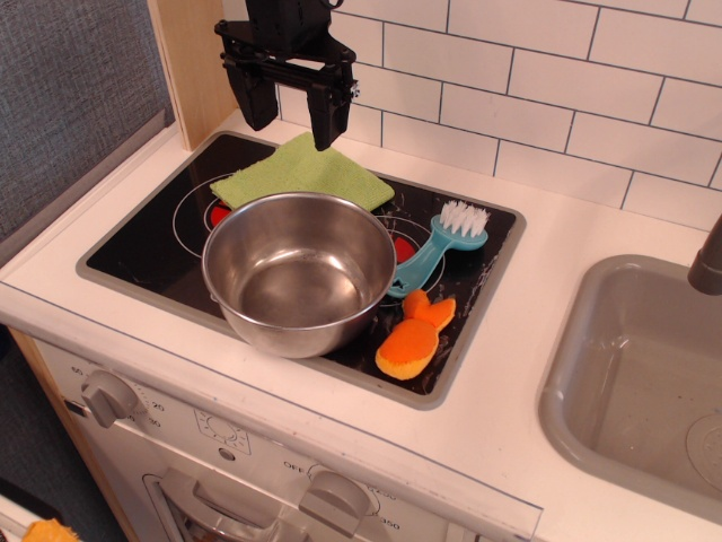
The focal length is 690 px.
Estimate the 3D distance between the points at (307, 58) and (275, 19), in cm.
2.7
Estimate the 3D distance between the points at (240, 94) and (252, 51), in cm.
2.8
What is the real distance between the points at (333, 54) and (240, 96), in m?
0.08
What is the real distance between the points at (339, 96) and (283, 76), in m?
0.04
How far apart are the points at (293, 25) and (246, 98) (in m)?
0.07
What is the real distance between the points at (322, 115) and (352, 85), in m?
0.03
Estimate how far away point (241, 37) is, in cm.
42.0
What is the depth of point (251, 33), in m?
0.42
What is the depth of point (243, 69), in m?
0.43
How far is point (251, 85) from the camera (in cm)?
44.6
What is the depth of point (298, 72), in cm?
42.1
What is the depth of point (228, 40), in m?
0.44
